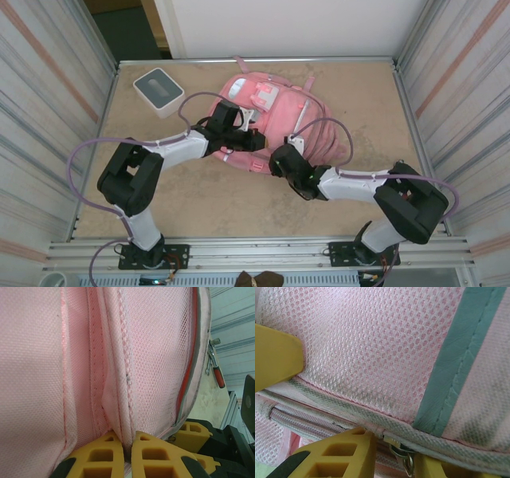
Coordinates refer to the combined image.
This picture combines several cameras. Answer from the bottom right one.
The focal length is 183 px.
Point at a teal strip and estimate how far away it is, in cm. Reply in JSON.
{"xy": [464, 362], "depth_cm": 6.1}
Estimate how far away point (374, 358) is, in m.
0.069
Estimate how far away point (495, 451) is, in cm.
6.2
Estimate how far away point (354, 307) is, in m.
0.070
